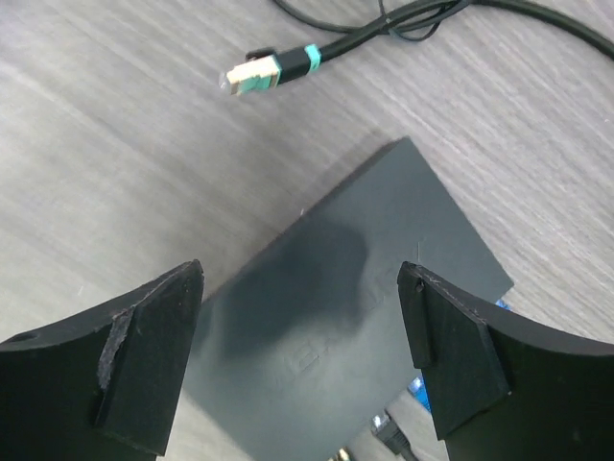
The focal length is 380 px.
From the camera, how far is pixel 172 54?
181 mm

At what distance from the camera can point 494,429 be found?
7.8cm

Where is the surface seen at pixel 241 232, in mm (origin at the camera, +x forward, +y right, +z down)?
(193, -34, 1)

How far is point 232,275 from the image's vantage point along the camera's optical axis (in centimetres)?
19.4

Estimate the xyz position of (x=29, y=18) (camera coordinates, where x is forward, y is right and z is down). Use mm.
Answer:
(169, -127, -96)

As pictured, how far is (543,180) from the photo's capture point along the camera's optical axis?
0.226 meters

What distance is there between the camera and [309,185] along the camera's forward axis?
198 mm

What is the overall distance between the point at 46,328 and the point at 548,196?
0.834 ft

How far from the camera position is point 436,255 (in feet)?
0.614

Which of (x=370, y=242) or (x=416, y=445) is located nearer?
(x=370, y=242)

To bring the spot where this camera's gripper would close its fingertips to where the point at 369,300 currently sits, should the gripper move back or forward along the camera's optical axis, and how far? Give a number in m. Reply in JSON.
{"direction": "forward", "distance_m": 0.033}

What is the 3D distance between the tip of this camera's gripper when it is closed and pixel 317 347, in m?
0.048

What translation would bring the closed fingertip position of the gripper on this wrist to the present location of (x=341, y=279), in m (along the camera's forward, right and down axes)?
(0.029, 0.018, 0.006)

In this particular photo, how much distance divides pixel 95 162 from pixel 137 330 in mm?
118

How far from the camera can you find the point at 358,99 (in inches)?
7.90

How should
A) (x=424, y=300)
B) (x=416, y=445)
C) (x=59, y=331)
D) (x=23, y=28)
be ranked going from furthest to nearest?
(x=416, y=445) > (x=23, y=28) > (x=424, y=300) > (x=59, y=331)

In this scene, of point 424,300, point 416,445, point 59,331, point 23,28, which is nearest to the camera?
point 59,331

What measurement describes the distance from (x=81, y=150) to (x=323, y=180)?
0.390ft

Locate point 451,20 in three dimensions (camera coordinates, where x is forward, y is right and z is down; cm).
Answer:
(20.8, 8.0, -11.7)

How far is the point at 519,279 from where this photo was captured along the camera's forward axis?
227 millimetres

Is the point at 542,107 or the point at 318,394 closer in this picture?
the point at 318,394

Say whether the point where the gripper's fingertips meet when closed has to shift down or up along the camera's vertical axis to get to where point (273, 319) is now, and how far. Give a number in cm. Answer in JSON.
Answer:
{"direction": "down", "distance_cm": 2.3}

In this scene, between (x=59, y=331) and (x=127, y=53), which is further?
(x=127, y=53)

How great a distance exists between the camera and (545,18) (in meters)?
0.218

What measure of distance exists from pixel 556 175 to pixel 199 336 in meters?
0.225

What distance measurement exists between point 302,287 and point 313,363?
3.7 cm

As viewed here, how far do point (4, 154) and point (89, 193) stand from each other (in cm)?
4.0
